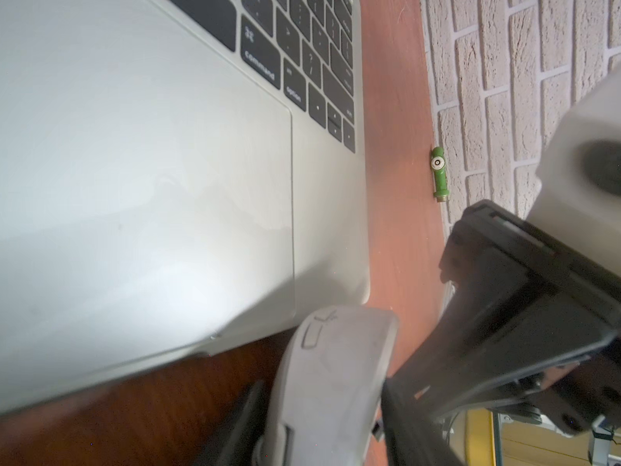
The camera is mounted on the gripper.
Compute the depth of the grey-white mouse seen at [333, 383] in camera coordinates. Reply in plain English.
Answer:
The scene depth at the grey-white mouse seen at [333, 383] is 3.1in.
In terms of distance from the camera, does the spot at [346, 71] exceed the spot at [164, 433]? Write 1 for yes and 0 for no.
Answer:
1
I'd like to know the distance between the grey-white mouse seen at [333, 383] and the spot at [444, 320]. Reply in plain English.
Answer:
Straight-line distance, the grey-white mouse seen at [333, 383] to the spot at [444, 320]: 2.6in.
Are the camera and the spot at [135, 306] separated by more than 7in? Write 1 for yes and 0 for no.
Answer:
0
